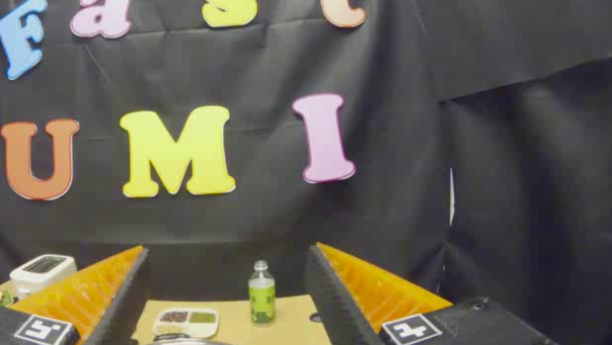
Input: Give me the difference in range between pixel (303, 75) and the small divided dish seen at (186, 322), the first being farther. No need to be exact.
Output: 32 cm
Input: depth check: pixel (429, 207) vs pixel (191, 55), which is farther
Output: pixel (429, 207)
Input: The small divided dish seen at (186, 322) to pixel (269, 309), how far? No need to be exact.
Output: 22 cm
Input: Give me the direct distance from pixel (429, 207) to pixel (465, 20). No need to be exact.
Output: 72 cm
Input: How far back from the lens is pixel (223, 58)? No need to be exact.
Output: 95 cm
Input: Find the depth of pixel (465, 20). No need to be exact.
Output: 86 cm
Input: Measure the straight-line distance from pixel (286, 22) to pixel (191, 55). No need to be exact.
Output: 36 cm
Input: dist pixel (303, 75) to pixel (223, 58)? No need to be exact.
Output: 28 cm
